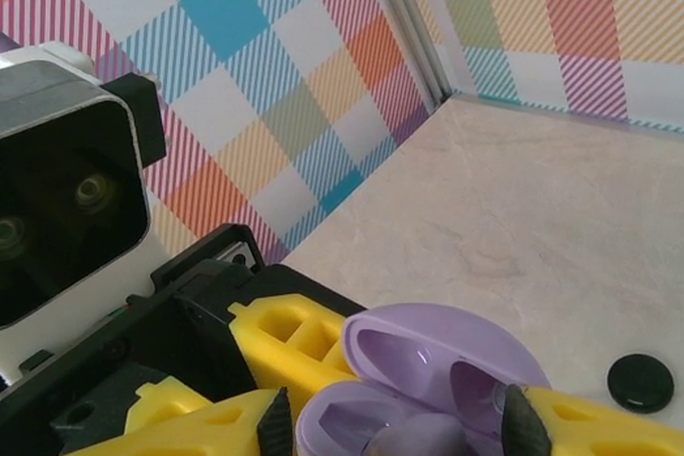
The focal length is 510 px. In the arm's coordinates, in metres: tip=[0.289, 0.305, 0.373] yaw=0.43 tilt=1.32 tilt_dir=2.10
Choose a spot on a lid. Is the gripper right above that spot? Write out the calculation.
Lid: at (444, 357)
Where the gripper would land: (404, 425)
Gap right in the picture ≈ 0.009 m
Gap up in the picture ≈ 0.011 m
Picture right, in the arm's axes = (cos(yaw), sin(yaw)) = (cos(0.43), sin(0.43)) = (0.909, 0.417)
Picture up, in the arm's axes = (-sin(yaw), cos(yaw)) = (-0.417, 0.909)
Move = gap right × picture right + gap up × picture up = 0.009 × (0.909, 0.417) + 0.011 × (-0.417, 0.909) = (0.004, 0.014) m
Goal = tip + move = (0.289, 0.305) + (0.004, 0.014) = (0.293, 0.319) m
Length of the move = √(0.004² + 0.014²) = 0.015 m
Lined up (within 0.02 m)? 0.015 < 0.02, so yes
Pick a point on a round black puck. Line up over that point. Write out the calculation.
Round black puck: at (638, 382)
Where the gripper would land: (404, 425)
Gap right in the picture ≈ 0.077 m
Gap up in the picture ≈ 0.175 m
Picture right, in the arm's axes = (cos(yaw), sin(yaw)) = (cos(0.43), sin(0.43)) = (0.909, 0.417)
Picture up, in the arm's axes = (-sin(yaw), cos(yaw)) = (-0.417, 0.909)
Move = gap right × picture right + gap up × picture up = 0.077 × (0.909, 0.417) + 0.175 × (-0.417, 0.909) = (-0.003, 0.191) m
Goal = tip + move = (0.289, 0.305) + (-0.003, 0.191) = (0.286, 0.496) m
Length of the move = √((-0.003)² + 0.191²) = 0.191 m
Lined up to begin with (within 0.02 m)? 0.191 ≥ 0.02, so no
